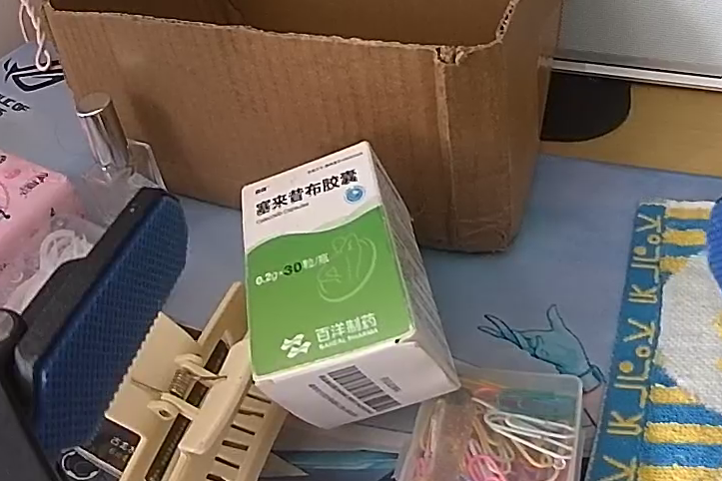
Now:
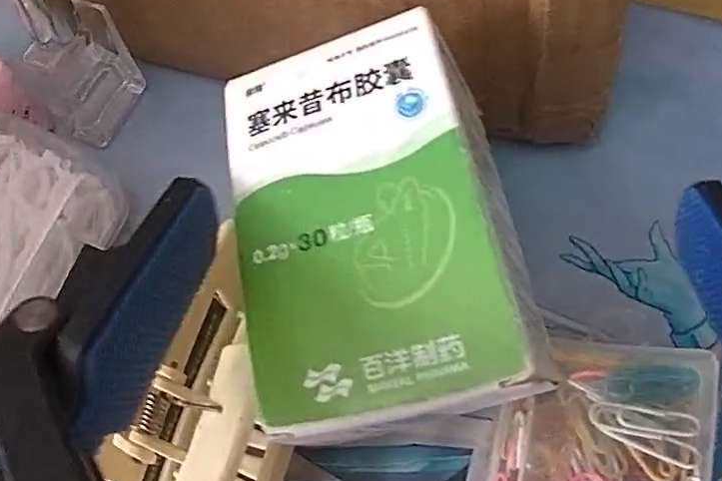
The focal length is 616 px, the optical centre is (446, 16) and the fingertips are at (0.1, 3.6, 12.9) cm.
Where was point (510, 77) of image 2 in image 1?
[436, 198]
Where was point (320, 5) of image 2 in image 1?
[306, 148]
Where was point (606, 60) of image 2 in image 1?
[501, 185]
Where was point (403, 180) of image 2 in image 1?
[348, 235]
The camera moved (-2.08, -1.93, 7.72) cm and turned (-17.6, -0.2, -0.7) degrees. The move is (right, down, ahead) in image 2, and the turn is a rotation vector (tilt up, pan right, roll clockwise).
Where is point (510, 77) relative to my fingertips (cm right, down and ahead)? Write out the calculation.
Same point in image 1: (436, 198)
Lens distortion: too large to triangulate
Depth ≈ 15.6 cm
Right of the camera = (x - centre x) · depth / focal length = (510 - 446) · 15.6 / 616 = 1.6 cm
Down from the camera = (y - centre y) · depth / focal length = (77 - 16) · 15.6 / 616 = 1.5 cm
From the fingertips = (right, down, depth) - fingertips = (1.6, 1.5, 15.6) - (0.1, 3.6, 12.9) = (1.5, -2.1, 2.7) cm
Between the fingers? no
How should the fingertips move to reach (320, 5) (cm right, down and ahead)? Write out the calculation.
Same point in image 1: (306, 148)
Lens distortion: too large to triangulate
Depth ≈ 15.3 cm
Right of the camera = (x - centre x) · depth / focal length = (320 - 446) · 15.3 / 616 = -3.1 cm
Down from the camera = (y - centre y) · depth / focal length = (5 - 16) · 15.3 / 616 = -0.3 cm
From the fingertips = (right, down, depth) - fingertips = (-3.1, -0.3, 15.3) - (0.1, 3.6, 12.9) = (-3.2, -3.9, 2.4) cm
Between the fingers? no
